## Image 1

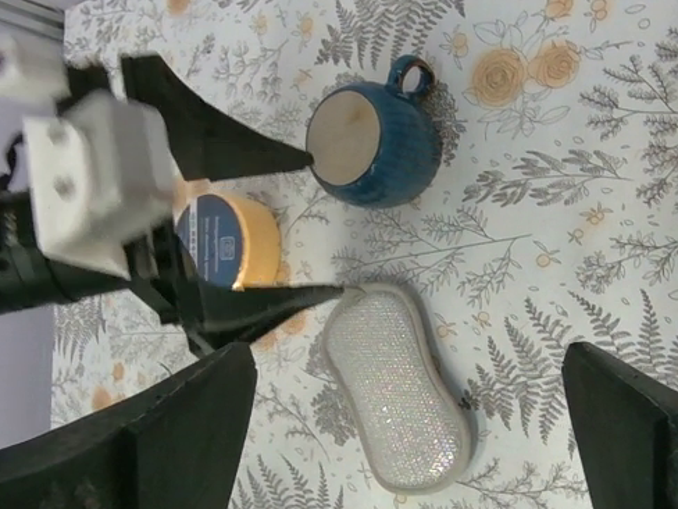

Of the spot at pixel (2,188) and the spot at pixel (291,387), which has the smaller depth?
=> The spot at pixel (2,188)
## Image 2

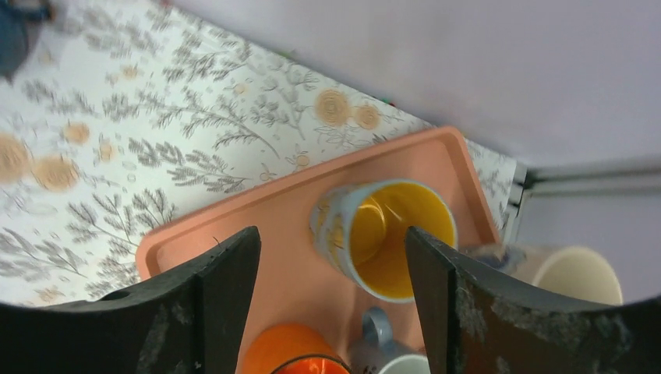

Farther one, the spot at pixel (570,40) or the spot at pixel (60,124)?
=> The spot at pixel (60,124)
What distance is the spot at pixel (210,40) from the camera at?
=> 0.323m
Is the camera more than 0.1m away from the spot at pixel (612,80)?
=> Yes
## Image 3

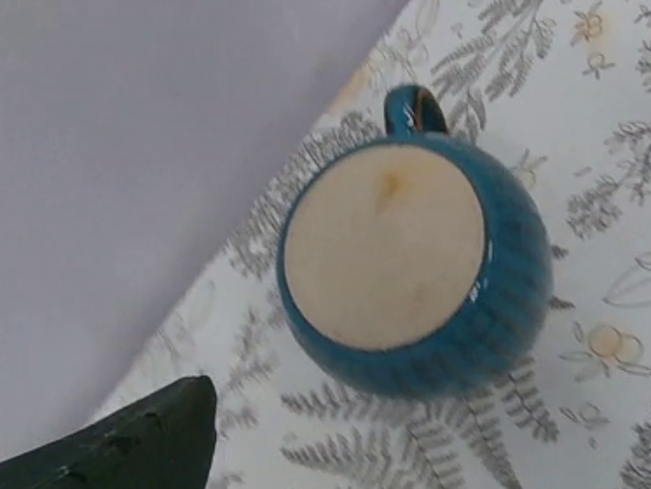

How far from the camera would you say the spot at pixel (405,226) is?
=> 0.216m
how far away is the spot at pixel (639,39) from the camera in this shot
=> 0.265m
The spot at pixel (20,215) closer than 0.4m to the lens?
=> Yes
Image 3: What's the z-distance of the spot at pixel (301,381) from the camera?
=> 0.288m
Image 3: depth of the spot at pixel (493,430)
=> 0.249m
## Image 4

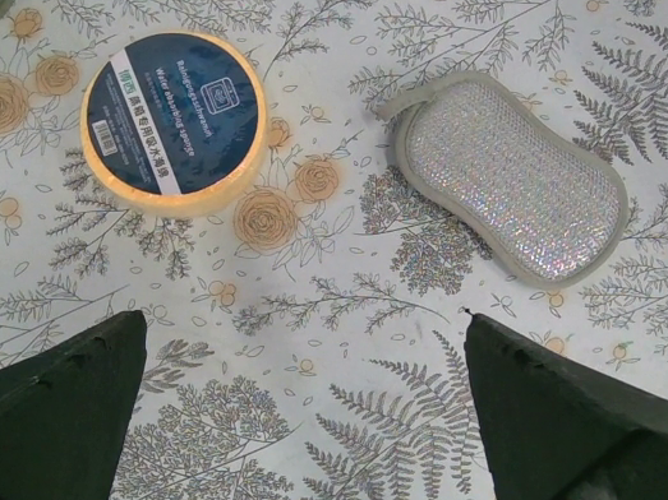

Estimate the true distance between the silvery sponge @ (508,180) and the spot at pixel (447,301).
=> 0.083m
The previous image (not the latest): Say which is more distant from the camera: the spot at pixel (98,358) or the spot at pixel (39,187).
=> The spot at pixel (98,358)
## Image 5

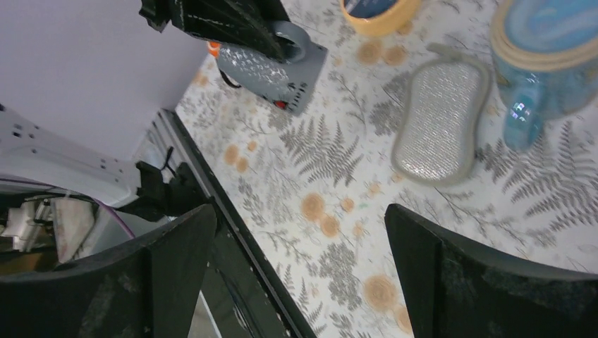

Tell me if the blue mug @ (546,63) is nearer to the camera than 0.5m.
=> Yes
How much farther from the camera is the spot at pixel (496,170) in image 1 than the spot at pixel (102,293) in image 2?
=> 0.108m
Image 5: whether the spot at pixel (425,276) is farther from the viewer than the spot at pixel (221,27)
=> No
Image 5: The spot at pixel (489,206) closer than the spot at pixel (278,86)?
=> No
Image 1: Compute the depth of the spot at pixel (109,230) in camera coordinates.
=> 0.239m
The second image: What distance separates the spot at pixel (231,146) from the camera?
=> 0.326m
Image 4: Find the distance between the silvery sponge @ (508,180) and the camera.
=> 0.342m
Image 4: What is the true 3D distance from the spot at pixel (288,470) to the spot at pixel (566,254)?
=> 0.213m
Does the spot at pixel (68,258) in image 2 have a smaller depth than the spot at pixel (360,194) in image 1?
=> Yes
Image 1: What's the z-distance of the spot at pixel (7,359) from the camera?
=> 0.792m
